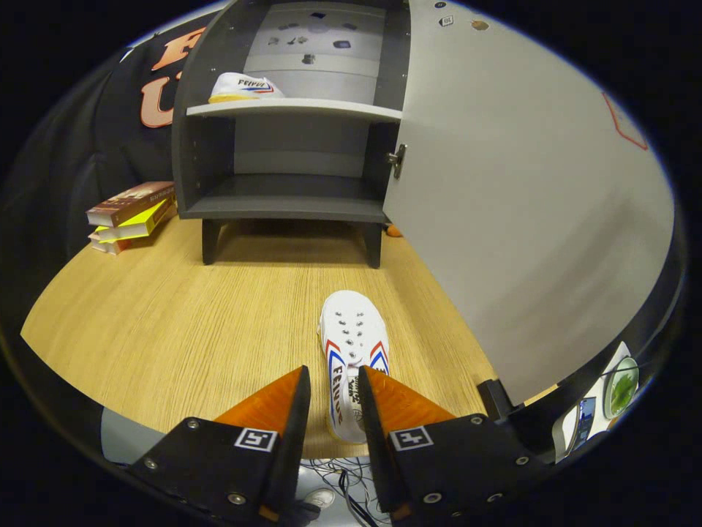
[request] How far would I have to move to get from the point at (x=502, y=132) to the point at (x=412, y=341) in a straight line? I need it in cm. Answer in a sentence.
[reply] The vector from the point at (x=502, y=132) to the point at (x=412, y=341) has a length of 30.7 centimeters.
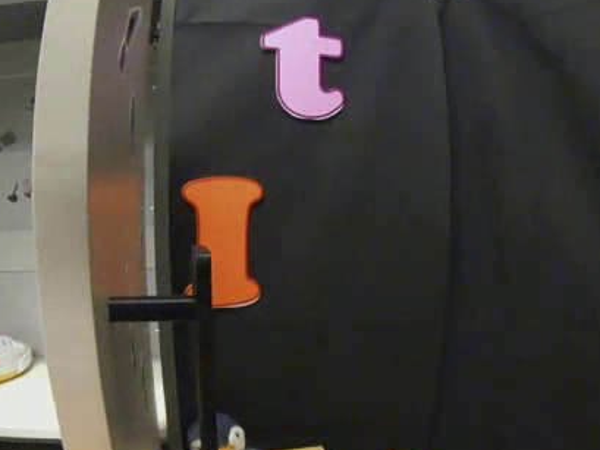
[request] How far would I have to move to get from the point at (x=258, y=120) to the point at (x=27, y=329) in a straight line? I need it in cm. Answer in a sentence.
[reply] The vector from the point at (x=258, y=120) to the point at (x=27, y=329) has a length of 63.7 centimeters.
